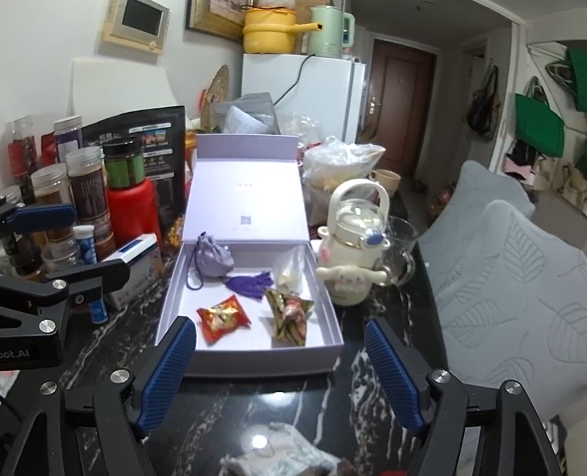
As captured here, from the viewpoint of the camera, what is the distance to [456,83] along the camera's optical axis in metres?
2.428

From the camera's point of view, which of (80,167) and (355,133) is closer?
(80,167)

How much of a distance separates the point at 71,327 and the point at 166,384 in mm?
382

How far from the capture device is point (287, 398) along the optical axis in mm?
288

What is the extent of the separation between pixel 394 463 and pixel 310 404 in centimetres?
13.0

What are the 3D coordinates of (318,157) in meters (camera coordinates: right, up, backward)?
(0.053, 0.171, -0.567)

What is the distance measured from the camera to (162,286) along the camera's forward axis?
1.396 ft

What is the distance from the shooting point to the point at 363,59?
3070 millimetres

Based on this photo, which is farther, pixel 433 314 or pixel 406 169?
pixel 406 169

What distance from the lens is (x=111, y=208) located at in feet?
1.236

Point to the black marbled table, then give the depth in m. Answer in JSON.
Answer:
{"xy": [215, 422], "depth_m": 0.247}

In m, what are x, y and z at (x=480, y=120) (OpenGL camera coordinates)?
(1.467, 0.925, -1.628)

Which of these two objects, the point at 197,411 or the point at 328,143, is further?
the point at 328,143

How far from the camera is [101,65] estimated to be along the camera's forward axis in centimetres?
41.7

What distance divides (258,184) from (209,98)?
366 mm

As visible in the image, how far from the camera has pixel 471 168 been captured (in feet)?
2.746

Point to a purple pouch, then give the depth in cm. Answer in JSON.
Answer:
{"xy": [215, 255], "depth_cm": 42.4}

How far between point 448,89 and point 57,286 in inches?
148.35

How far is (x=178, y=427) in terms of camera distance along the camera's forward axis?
0.761 feet
